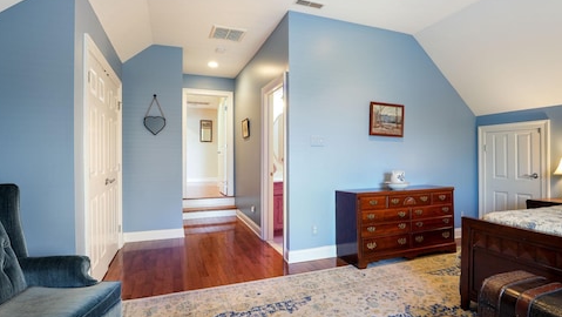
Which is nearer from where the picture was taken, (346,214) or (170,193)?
(346,214)

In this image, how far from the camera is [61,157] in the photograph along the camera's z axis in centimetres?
211

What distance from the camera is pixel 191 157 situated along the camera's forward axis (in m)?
9.19

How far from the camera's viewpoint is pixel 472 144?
14.4 ft

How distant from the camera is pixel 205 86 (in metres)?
5.82

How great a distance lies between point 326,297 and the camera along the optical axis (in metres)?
2.42

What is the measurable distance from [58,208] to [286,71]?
2.32 m

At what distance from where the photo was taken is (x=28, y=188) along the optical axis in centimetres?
204

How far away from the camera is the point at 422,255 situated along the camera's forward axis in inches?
133

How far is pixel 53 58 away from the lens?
210 cm

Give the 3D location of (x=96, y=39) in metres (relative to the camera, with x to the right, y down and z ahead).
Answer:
(-1.57, -1.02, 2.70)

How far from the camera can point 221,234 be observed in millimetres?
4478

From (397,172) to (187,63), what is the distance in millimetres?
3725

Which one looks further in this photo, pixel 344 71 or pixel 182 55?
pixel 182 55

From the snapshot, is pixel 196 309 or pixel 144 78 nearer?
pixel 196 309

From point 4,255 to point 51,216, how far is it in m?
0.48

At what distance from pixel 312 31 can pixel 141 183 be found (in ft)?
9.59

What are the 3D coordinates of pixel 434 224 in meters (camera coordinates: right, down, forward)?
(1.72, 0.74, 3.36)

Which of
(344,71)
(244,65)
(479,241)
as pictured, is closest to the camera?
(479,241)

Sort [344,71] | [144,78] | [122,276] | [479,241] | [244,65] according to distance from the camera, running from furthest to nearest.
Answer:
[244,65] → [144,78] → [344,71] → [122,276] → [479,241]

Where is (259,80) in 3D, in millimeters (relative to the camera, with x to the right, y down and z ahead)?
(-284, -1086, 4280)

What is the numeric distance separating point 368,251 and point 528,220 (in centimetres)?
140

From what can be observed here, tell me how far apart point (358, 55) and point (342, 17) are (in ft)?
1.55
